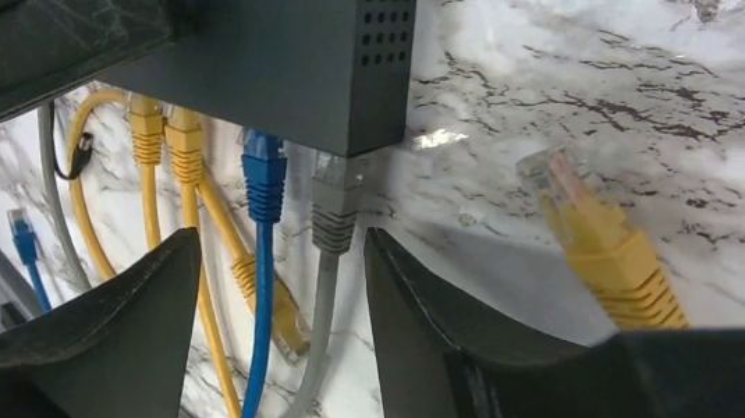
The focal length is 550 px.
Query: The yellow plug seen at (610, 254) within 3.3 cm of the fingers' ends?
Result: No.
